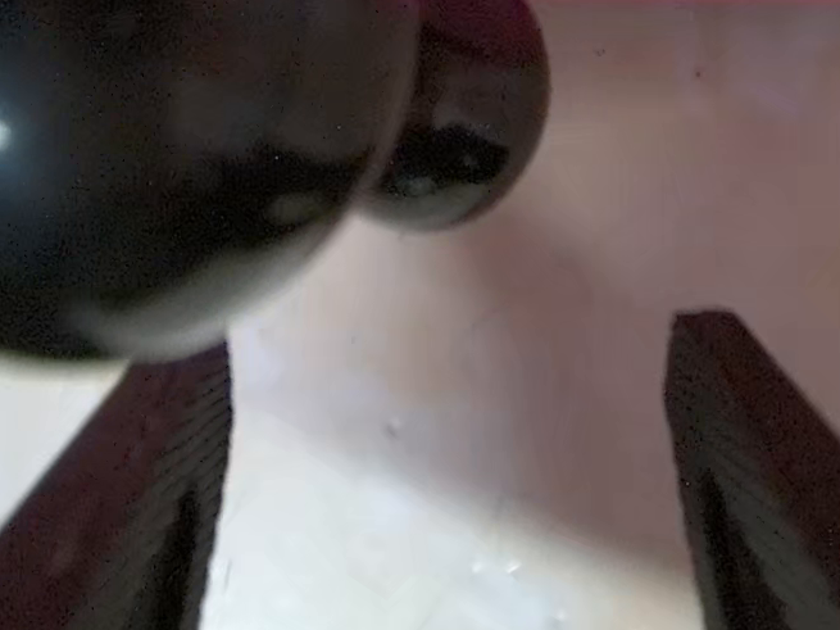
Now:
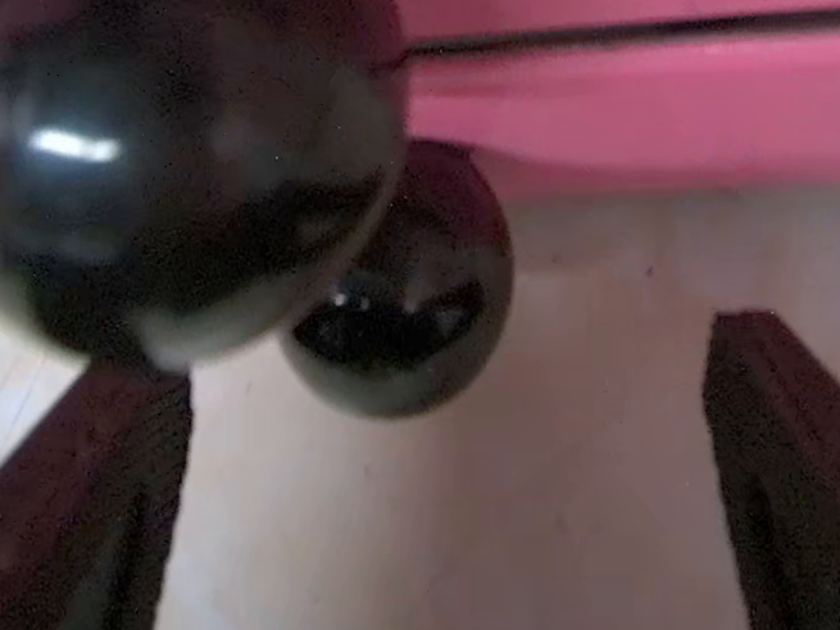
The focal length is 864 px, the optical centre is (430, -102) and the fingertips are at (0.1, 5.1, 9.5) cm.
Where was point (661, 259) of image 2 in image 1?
[712, 62]
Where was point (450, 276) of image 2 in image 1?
[481, 104]
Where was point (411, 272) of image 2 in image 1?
[440, 96]
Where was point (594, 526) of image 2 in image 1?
[625, 309]
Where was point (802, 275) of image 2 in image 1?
out of view
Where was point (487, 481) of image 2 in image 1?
[529, 261]
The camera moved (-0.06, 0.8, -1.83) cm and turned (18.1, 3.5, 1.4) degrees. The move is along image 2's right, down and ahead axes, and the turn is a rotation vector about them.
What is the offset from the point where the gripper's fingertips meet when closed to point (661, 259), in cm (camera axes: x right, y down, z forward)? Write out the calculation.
In image 1: (712, 62)
Lens distortion: small, but non-square pixels can throw off triangulation
Depth ≈ 13.5 cm
Right of the camera ≈ 3.6 cm
Down from the camera ≈ 5.3 cm
From the fingertips = (right, down, depth) - fingertips = (3.6, 5.3, 13.5) - (0.1, 5.1, 9.5) = (3.5, 0.2, 4.0) cm
Would the fingertips close on that exact spot? no
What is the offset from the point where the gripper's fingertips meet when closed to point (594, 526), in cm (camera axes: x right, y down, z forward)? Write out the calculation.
In image 1: (625, 309)
Lens distortion: small
Corrected for the turn = (625, 309) rotated by (-18.1, -3.5, -1.4) degrees = (626, 703)
Disparity in y = 703 - 526 = 177 px
Pixels from centre = 703 - (-102) = 805 px
Depth = (focal length · move down - pixels from centre · move ahead) / disparity = (864 · 0.8 - 805 · (-1.83)) / 177 = (691.2 - (-1473.15)) / 177 = 2164.35 / 177 = 12.2 cm
Right of the camera ≈ 2.3 cm
Down from the camera ≈ 8.3 cm
From the fingertips = (right, down, depth) - fingertips = (2.3, 8.3, 12.2) - (0.1, 5.1, 9.5) = (2.2, 3.2, 2.7) cm
Would the fingertips close on that exact spot? no
